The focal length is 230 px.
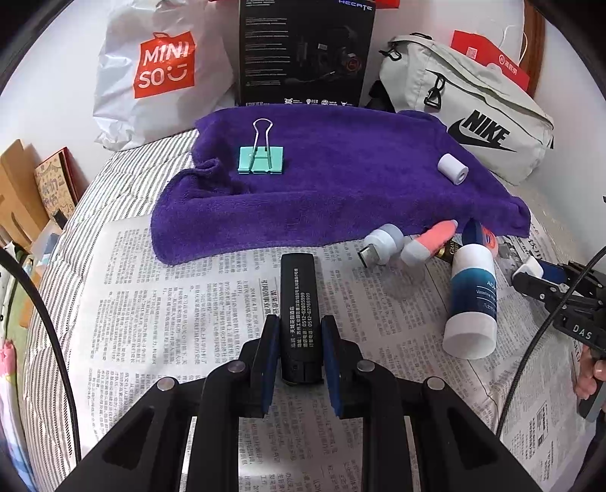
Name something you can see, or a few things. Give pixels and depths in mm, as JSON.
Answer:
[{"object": "black lighter", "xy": [297, 302], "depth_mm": 122}, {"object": "newspaper", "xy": [212, 302], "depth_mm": 133}, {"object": "green binder clip", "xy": [261, 159], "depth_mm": 199}, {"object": "purple towel", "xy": [341, 170], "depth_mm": 215}]

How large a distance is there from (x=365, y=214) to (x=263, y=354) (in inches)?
4.35

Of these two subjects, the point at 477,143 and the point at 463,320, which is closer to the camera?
the point at 463,320

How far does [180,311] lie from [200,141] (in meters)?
0.16

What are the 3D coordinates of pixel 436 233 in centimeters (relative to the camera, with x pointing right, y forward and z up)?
(9.8, 14.5, 2.1)

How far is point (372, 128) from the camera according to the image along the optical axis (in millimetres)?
279

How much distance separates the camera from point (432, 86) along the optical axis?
9.57 inches

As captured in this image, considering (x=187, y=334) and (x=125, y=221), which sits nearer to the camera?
(x=187, y=334)

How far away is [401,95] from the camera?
0.30 meters

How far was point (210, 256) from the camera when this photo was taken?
5.98 inches

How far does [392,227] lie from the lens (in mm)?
150

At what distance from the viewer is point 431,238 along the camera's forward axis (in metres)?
0.14

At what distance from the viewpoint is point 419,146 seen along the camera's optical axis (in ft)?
0.91

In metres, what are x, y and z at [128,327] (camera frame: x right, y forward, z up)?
(-0.109, 0.115, -0.042)

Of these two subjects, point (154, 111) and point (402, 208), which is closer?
point (402, 208)

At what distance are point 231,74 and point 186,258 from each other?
0.32 meters

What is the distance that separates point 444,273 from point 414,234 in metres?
0.04

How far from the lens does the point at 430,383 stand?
6.1 centimetres
